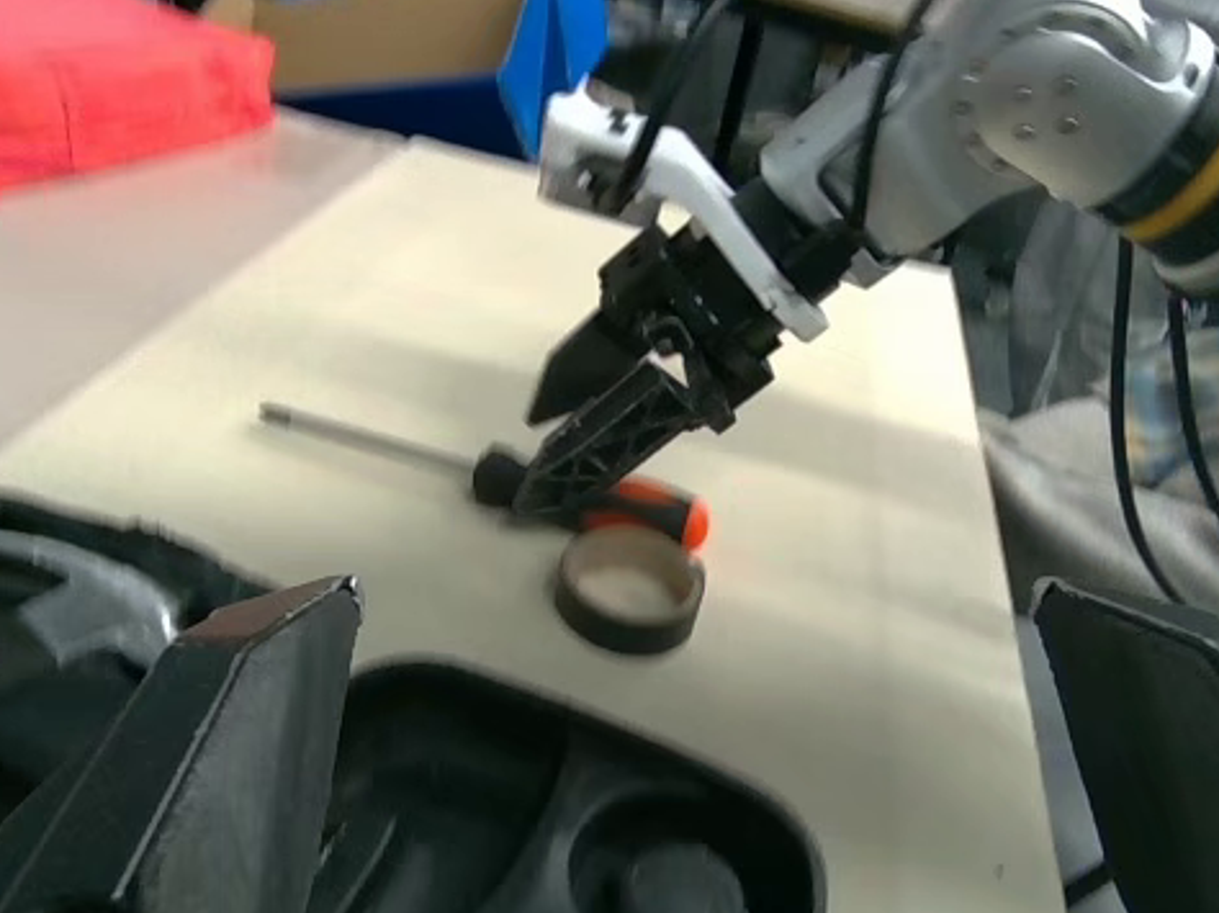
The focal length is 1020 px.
the tape roll @ [628, 587] grip opening: 0.051 m
the tape roll @ [628, 587] z-depth: 0.362 m
